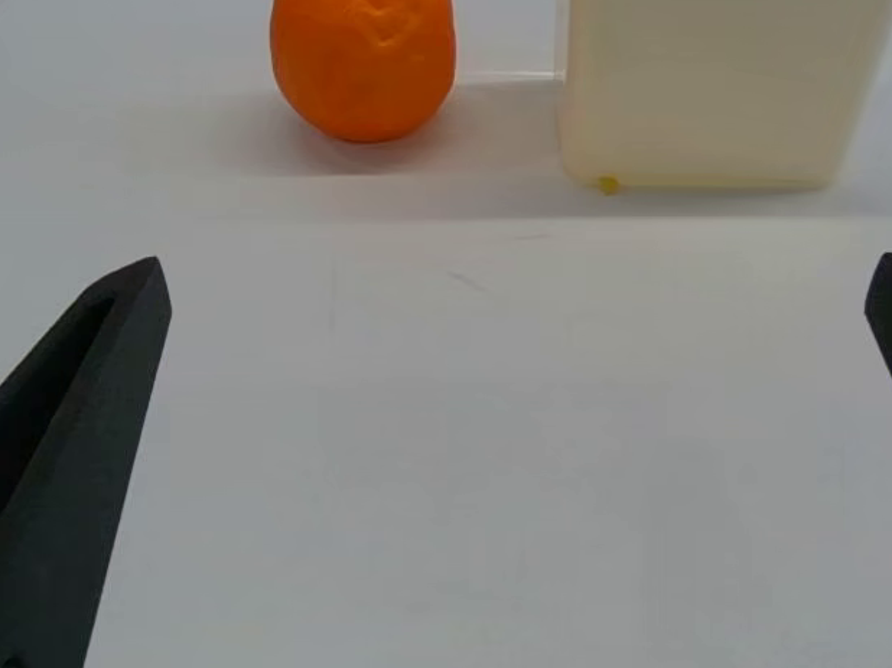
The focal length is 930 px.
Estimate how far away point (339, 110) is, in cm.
35.9
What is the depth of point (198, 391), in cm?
28.0
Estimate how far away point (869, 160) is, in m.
0.37
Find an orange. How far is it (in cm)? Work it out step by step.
Location: (361, 25)
Endpoints: (270, 40), (455, 40)
Apparent size = 455 − 270 = 185 px
Physical size ≈ 7.1 cm
Depth = focal length × physical size / apparent size = 930 × 7.1 / 185 = 35.7 cm
